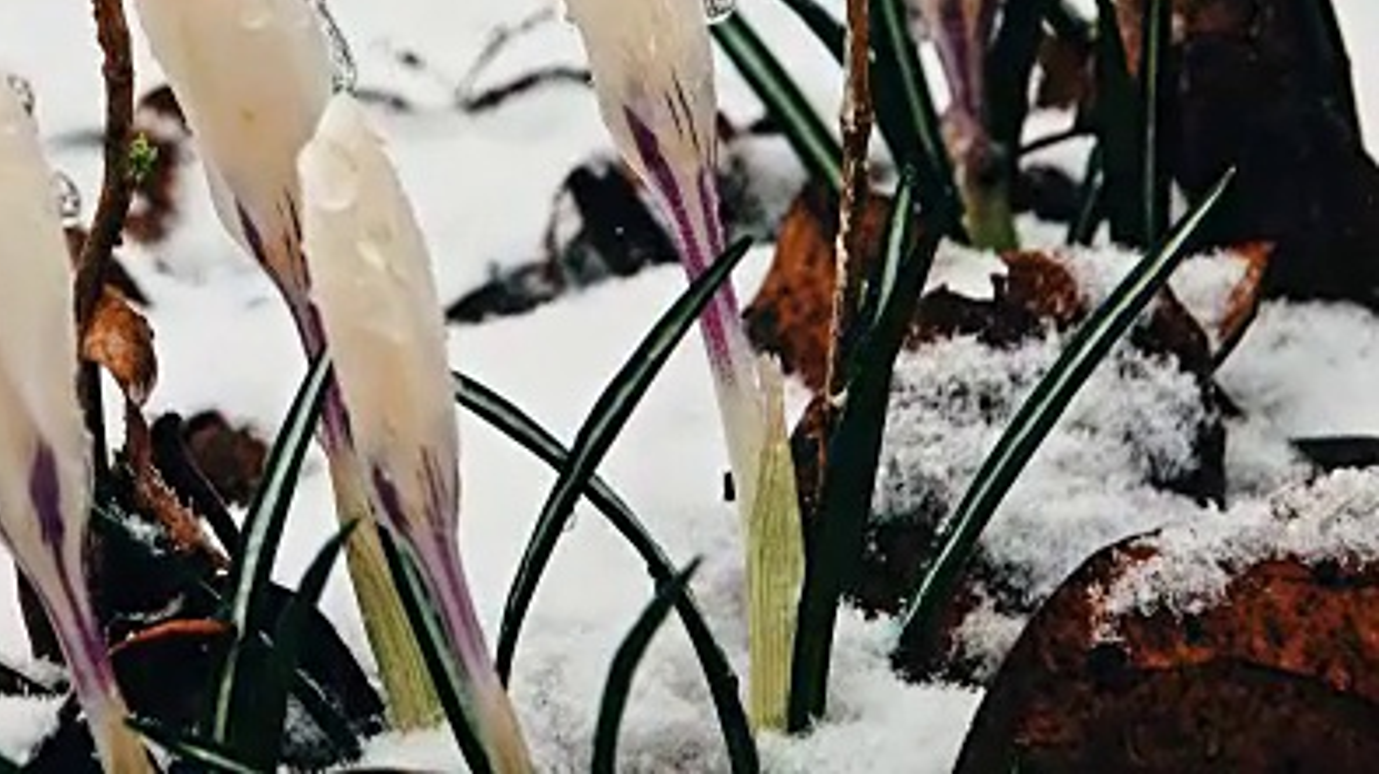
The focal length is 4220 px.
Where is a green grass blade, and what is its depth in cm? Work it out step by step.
Position in the image: (859, 453)
Opposite edges: (796, 726), (908, 187)
Size in the image = √((908 − 796)² + (726 − 187)²) = 551 px
Actual size ≈ 5.4 cm
Distance from the camera = focal length × actual size / size in the image = 4220 × 5.4 / 551 = 41.4 cm
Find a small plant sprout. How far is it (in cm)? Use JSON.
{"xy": [656, 92], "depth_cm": 41.2}
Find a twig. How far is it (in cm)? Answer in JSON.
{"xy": [859, 29], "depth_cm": 42.1}
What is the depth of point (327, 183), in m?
0.373
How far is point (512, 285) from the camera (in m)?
0.571
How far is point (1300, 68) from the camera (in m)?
0.512
